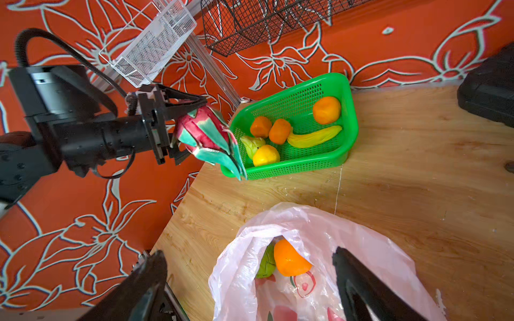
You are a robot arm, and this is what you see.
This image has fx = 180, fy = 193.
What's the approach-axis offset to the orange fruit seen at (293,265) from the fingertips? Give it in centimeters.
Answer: 14.8 centimeters
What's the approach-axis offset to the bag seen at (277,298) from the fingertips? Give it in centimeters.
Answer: 13.6 centimeters
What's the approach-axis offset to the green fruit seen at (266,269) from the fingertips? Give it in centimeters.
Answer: 16.8 centimeters
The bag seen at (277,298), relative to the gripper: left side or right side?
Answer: Right
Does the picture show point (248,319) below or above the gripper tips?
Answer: Below
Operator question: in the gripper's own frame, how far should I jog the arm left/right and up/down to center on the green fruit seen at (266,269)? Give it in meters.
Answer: Right: 0.035 meters, then down: 0.273 meters
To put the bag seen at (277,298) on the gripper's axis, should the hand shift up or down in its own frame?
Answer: Down
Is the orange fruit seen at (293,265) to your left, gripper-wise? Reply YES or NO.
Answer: NO
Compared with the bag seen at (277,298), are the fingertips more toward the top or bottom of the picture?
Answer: Top
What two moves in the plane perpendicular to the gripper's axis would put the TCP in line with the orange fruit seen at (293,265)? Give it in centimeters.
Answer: Right: 8.1 centimeters, then down: 23.3 centimeters
